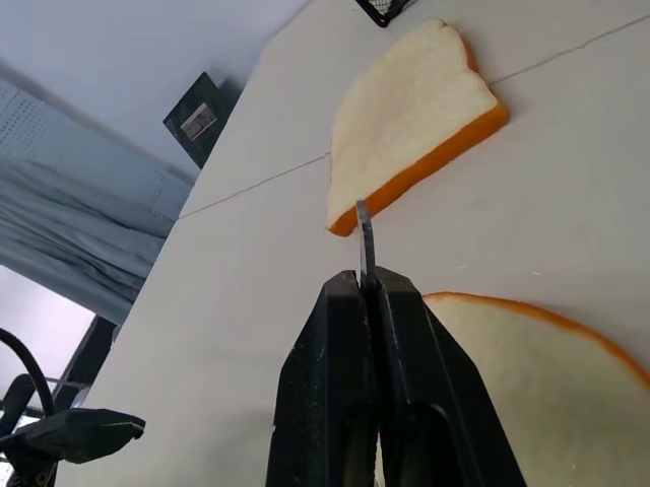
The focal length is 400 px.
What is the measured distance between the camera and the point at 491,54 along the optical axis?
21.7cm

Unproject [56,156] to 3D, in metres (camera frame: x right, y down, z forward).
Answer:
(-0.774, -0.260, 1.156)

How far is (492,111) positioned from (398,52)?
11.8 centimetres

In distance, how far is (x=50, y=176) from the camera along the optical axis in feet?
3.716

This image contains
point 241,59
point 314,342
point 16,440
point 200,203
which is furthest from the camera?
point 241,59

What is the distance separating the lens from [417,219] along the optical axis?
20.1 cm

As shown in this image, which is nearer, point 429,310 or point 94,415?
point 429,310

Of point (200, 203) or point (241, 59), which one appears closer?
point (200, 203)

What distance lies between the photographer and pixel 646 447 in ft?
0.301

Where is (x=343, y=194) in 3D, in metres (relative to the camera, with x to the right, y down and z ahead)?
(0.014, -0.031, 0.241)

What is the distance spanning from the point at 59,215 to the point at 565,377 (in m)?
1.290

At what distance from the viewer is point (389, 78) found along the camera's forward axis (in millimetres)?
264

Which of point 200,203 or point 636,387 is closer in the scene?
point 636,387

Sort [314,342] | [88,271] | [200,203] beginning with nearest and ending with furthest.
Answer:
[314,342] → [200,203] → [88,271]

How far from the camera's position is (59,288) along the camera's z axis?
1.104 meters

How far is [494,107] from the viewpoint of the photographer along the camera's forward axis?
17.8 cm

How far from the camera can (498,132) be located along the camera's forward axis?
186mm

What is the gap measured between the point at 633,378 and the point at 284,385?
0.292ft

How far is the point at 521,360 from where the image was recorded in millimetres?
117

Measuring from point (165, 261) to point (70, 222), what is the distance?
0.762m

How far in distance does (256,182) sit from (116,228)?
95.8 cm

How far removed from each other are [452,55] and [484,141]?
6.5 cm

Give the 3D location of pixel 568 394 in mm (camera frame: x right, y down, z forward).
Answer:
(66, 40, 105)
